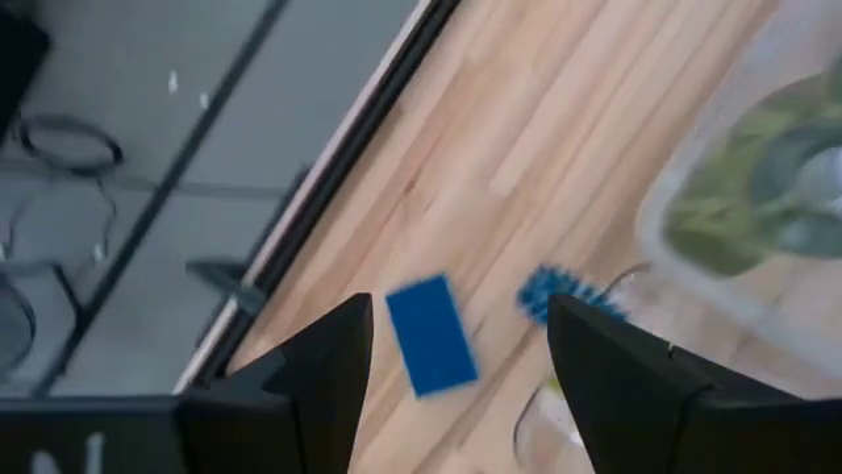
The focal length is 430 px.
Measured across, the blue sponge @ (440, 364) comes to 0.062 m.
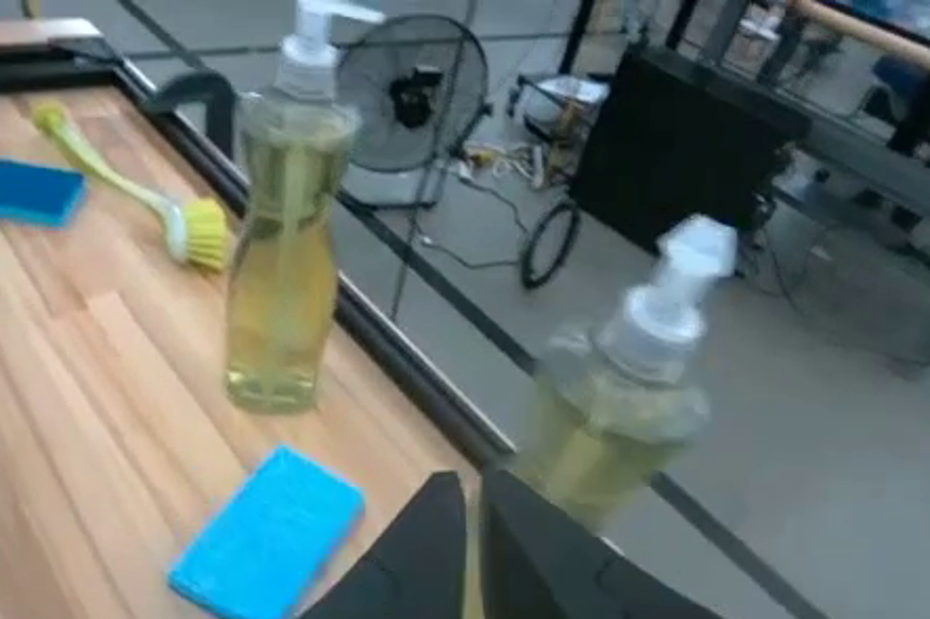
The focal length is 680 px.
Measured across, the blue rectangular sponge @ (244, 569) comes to 0.062 m.
